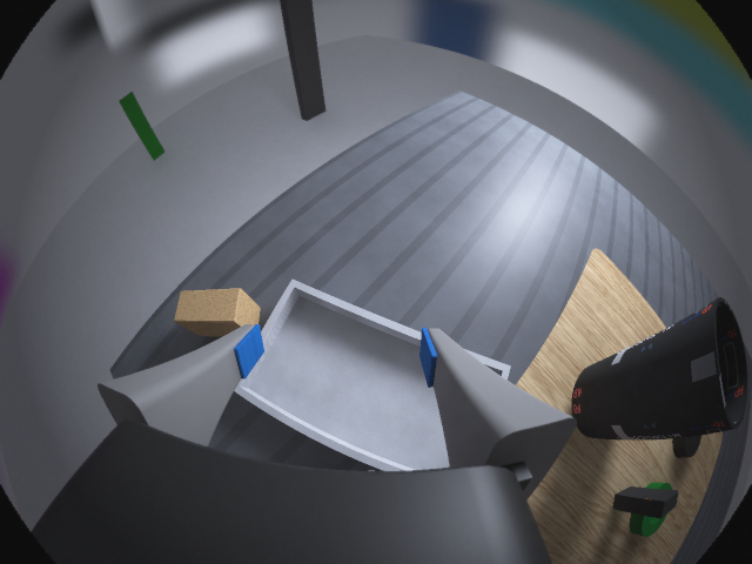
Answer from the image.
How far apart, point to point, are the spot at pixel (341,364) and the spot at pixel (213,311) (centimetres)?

9.9

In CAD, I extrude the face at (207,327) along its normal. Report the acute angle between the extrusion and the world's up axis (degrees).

89

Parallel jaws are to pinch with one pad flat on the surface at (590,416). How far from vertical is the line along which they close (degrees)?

87

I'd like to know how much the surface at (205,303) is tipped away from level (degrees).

0

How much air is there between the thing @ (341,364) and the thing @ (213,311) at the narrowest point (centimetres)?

1.2

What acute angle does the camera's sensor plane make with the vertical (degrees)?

63

